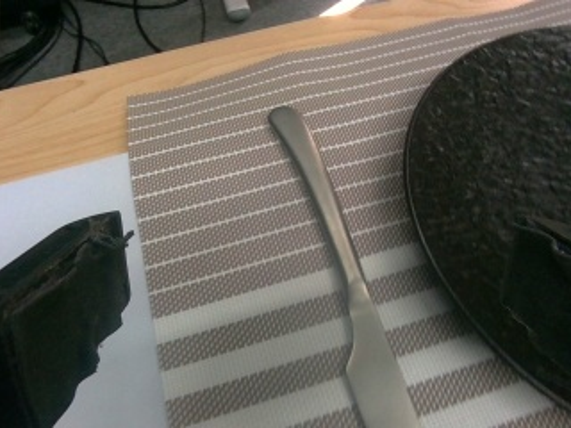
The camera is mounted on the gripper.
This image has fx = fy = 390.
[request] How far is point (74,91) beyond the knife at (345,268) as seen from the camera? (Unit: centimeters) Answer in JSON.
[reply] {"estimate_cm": 8.1}
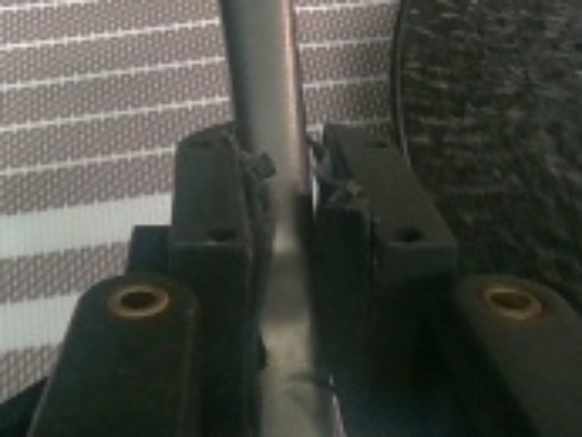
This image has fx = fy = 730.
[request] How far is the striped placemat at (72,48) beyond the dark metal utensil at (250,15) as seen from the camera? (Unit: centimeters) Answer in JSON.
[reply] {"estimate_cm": 8.0}
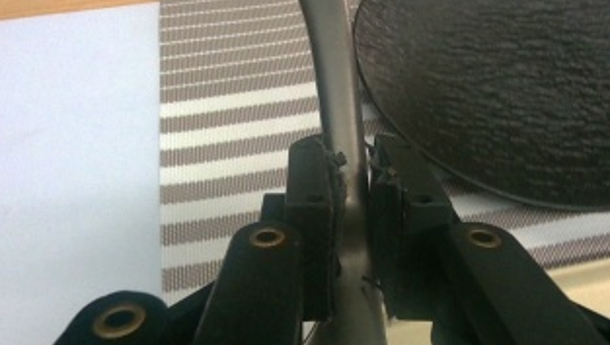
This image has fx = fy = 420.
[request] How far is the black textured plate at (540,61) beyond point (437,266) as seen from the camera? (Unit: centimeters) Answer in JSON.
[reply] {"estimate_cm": 17.9}
